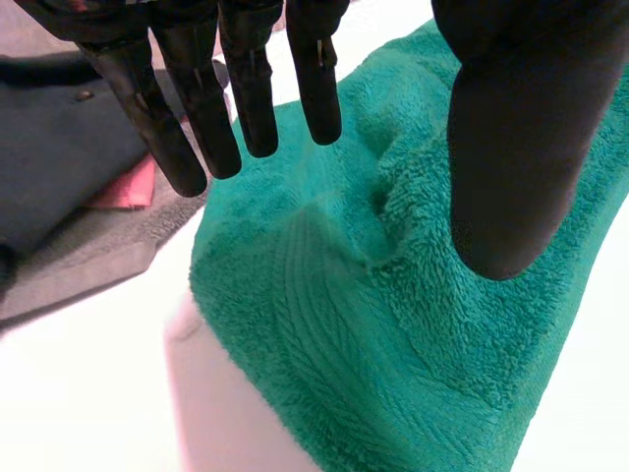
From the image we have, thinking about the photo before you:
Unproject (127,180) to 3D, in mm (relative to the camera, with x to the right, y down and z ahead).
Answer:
(-139, -43, 283)

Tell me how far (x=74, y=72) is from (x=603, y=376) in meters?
0.461

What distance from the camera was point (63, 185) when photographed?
0.799 ft

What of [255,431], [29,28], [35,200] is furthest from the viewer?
[29,28]

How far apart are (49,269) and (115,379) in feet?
0.321

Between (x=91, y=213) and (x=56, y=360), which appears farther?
(x=91, y=213)

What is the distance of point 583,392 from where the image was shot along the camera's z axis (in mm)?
164

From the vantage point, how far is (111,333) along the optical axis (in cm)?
21.6

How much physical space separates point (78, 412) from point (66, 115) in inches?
8.78

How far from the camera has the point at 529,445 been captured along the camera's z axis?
0.504ft

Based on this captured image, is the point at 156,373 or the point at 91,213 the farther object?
the point at 91,213

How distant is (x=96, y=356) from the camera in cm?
20.8

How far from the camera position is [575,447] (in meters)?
0.151

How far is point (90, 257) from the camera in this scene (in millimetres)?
246

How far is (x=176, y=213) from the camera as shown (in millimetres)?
268

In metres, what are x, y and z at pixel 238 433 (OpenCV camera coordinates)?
(-0.035, 0.088, 0.173)

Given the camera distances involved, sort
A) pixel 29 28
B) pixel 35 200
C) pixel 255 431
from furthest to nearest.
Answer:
pixel 29 28
pixel 35 200
pixel 255 431

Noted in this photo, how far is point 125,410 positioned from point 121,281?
82 mm

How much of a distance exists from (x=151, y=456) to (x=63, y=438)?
0.161 ft

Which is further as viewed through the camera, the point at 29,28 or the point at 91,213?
the point at 29,28

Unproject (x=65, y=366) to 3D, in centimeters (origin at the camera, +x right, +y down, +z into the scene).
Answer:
(-13.5, 6.9, 20.6)

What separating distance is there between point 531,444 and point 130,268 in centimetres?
23.0

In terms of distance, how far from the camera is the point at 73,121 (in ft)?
0.947
